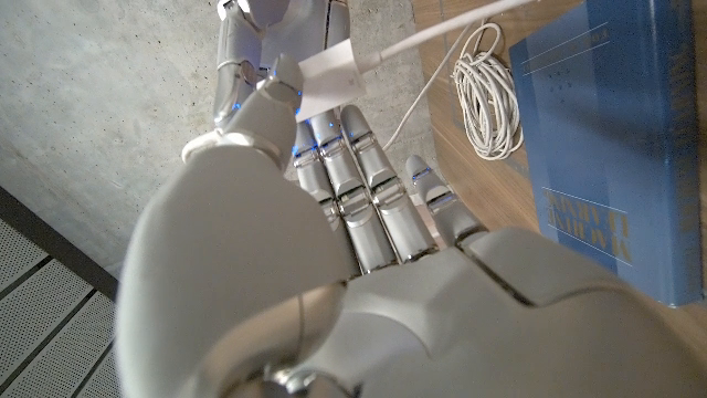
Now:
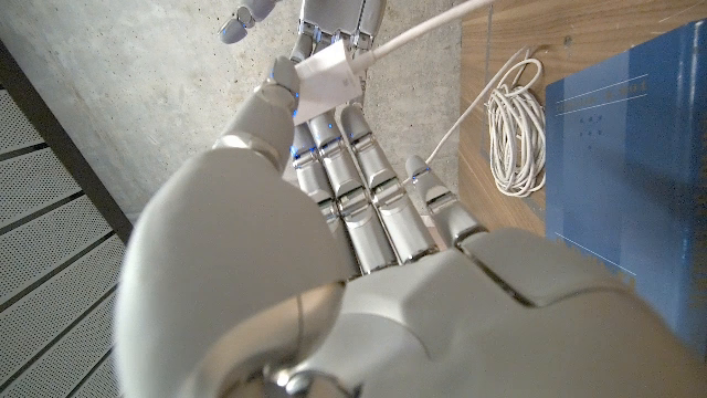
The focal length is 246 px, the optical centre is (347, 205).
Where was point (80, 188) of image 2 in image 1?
[46, 253]
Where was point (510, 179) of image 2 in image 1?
[490, 144]
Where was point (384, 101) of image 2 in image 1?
hidden
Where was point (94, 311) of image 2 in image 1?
[94, 376]
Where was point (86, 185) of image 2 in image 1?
[52, 248]
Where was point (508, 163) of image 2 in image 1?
[485, 129]
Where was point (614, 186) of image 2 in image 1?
[592, 133]
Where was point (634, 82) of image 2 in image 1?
[596, 31]
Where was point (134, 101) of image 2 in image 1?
[85, 148]
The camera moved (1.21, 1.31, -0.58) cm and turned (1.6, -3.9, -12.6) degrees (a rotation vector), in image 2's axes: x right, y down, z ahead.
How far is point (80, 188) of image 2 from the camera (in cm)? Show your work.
Match in image 1: (46, 253)
Lens distortion: small
With the camera's turn undone = (46, 253) rotated by (-1.6, 3.9, 12.6) degrees = (81, 196)
Shift in y = 196 − 188 = 8 px, too small to triangulate
Estimated depth ≈ 103.1 cm
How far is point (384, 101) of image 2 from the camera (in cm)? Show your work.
Match in image 1: hidden, so can't triangulate
Estimated depth ≈ 81.5 cm
